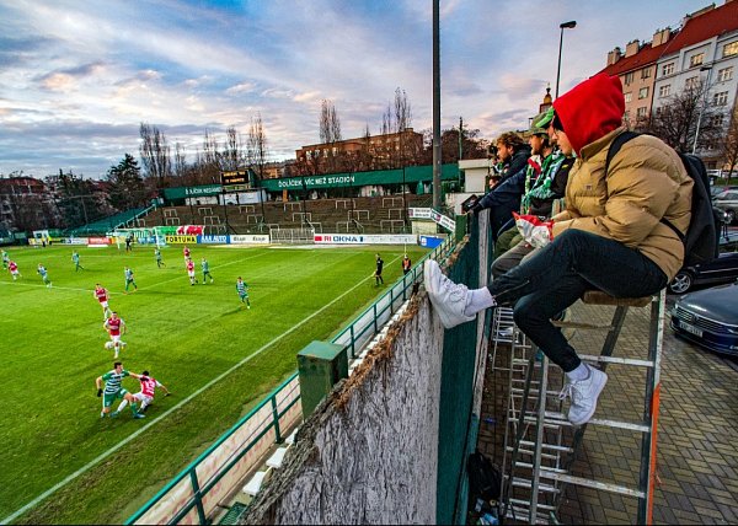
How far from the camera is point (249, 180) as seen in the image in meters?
46.7

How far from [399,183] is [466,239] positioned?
138 feet

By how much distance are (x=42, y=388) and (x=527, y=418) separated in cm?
1271

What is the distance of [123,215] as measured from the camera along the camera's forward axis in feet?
189

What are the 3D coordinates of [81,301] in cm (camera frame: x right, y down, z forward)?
(-1542, 208, 1914)

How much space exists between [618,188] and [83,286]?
2839cm

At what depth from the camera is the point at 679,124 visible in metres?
31.3

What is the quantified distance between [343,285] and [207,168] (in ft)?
220

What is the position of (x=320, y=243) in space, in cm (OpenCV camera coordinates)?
(-476, -187, 3497)

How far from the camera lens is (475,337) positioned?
4.79m

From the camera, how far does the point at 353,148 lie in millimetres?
76000

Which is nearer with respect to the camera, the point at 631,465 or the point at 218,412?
the point at 631,465

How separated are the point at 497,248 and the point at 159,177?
263ft

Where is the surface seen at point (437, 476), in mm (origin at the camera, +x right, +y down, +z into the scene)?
(512, 1600, 2674)

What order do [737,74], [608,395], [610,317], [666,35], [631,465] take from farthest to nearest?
[666,35] → [737,74] → [610,317] → [608,395] → [631,465]

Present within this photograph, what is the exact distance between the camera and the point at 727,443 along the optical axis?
553cm

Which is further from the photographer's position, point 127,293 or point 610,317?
point 127,293

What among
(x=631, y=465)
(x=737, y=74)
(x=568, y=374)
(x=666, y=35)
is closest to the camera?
(x=568, y=374)

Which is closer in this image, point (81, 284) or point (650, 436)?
point (650, 436)

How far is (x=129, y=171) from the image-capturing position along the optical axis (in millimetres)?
72750

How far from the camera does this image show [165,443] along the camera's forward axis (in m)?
7.60

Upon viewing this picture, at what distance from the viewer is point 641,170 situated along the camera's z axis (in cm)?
204

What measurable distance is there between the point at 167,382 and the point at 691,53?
6238 cm
